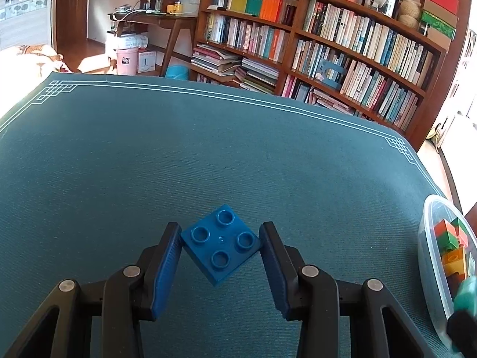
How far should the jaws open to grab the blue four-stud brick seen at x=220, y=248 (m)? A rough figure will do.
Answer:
~0.03 m
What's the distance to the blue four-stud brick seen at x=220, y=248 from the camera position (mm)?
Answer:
~108 mm
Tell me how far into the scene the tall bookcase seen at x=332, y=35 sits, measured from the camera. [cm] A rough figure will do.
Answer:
~95 cm
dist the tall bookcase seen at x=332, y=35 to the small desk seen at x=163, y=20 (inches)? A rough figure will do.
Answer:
~45 in
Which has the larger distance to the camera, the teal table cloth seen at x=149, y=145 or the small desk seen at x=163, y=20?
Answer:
the small desk
